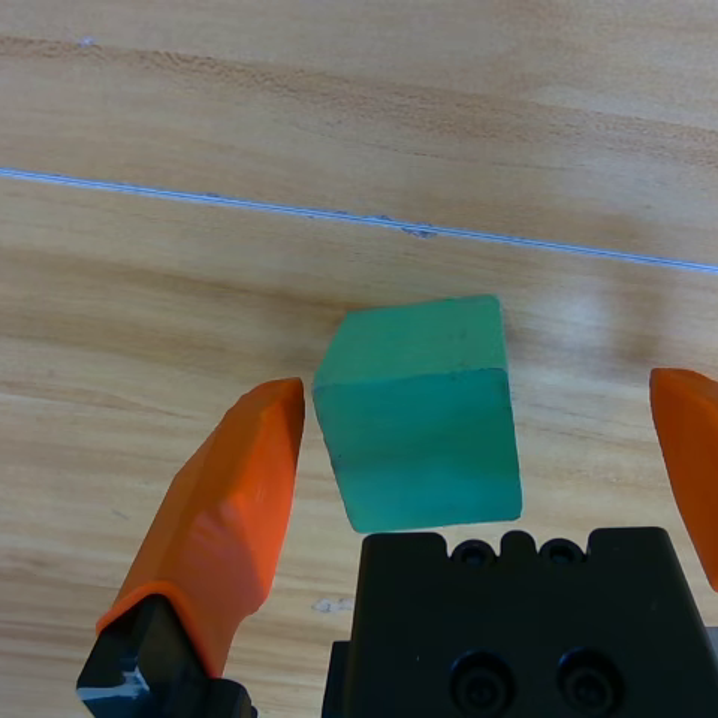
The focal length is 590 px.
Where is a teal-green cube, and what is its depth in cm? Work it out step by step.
Pixel: (410, 385)
Edges: (322, 427), (510, 406)
Size in pixels = sqrt((510 - 322)**2 + (427 - 406)**2) = 189 px
Actual size ~ 3.9 cm
Distance from the camera = focal length * actual size / size in pixels = 590 * 3.9 / 189 = 12.2 cm
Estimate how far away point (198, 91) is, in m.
0.132
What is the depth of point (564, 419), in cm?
16.8
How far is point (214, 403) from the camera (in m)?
0.171
